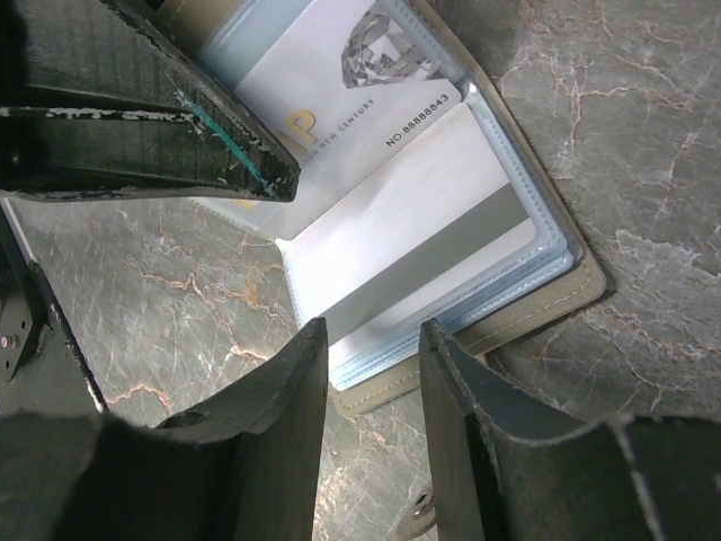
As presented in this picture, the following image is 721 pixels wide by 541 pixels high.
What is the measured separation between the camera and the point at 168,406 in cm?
25.7

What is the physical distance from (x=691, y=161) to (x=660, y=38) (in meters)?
0.035

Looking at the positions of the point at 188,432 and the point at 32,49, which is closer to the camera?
the point at 188,432

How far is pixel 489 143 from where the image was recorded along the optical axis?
151mm

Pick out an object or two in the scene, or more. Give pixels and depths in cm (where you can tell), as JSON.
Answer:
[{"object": "clear sleeves", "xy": [433, 241]}, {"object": "white card", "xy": [354, 73], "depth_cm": 14.1}]

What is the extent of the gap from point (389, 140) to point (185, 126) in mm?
65

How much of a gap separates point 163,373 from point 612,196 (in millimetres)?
228

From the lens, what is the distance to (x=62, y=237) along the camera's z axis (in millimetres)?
341

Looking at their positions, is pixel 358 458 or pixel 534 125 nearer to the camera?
pixel 534 125

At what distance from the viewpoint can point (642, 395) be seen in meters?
0.126

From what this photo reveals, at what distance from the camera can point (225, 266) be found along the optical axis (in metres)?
0.232

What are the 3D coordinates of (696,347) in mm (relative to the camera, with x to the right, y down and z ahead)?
(85, 19, 119)

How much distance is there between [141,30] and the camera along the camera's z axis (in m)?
0.120

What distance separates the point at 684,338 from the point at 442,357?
0.216ft

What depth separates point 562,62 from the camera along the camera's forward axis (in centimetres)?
14.1

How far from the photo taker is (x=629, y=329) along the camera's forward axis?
0.128 meters

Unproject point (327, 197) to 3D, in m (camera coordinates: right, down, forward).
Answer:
(-0.012, -0.027, 0.183)

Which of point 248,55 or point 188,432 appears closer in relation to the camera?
point 188,432
